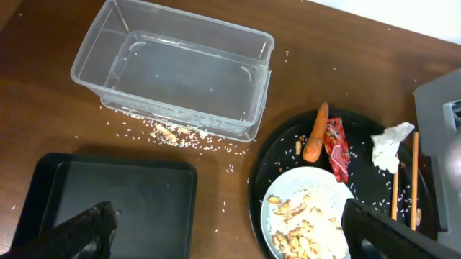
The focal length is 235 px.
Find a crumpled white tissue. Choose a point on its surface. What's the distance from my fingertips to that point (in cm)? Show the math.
Where the fingertips would meet: at (228, 212), depth ≈ 9.5 cm
Crumpled white tissue: at (389, 146), depth ≈ 46.0 cm
Forward = object depth − fingertip depth = 46.0 − 9.5 = 36.5 cm
Right of the fingertips ≈ 31.6 cm
Down from the fingertips ≈ -0.2 cm
Distance = √(forward² + right² + down²) = √(36.5² + 31.6² + (-0.2)²) = 48.3 cm
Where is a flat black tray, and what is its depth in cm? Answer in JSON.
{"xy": [108, 194], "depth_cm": 41.2}
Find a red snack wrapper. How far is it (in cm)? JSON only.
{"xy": [337, 147], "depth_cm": 46.6}
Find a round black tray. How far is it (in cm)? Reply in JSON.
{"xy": [361, 144], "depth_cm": 49.1}
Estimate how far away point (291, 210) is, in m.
0.429
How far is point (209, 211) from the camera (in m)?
0.425
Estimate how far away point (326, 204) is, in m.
0.441
